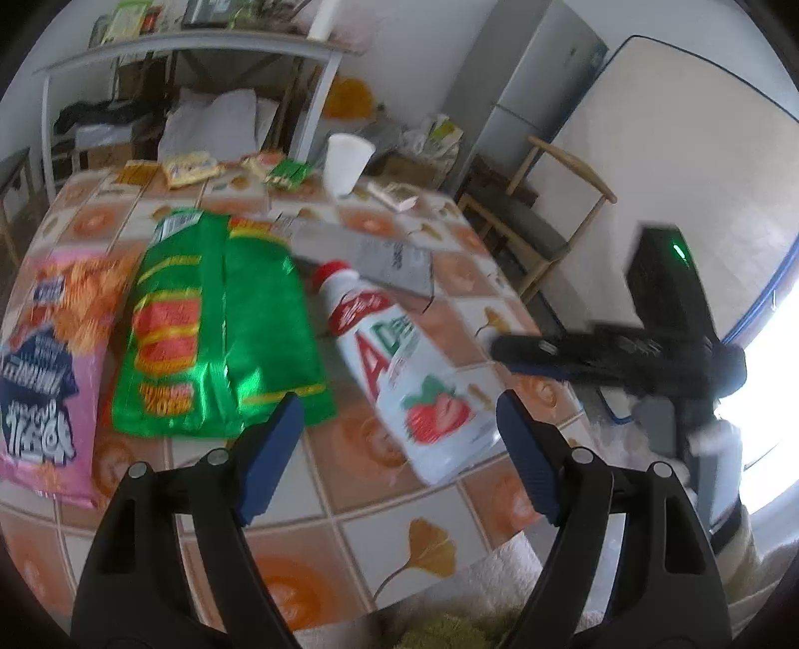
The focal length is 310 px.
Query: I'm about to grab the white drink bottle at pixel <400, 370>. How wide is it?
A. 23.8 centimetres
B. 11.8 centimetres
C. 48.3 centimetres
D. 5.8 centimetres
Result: D.
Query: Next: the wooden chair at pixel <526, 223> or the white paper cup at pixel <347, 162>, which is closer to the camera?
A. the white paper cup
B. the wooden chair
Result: A.
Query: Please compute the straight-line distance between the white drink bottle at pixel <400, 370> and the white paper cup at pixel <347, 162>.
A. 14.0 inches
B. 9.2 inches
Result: A.
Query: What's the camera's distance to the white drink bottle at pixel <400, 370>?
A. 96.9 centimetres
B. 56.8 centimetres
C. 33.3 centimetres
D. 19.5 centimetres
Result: D.
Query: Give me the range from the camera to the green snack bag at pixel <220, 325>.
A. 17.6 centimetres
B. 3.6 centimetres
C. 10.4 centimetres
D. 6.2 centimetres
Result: A.
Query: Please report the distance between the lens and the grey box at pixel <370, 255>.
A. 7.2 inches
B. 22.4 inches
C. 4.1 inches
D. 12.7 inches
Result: D.
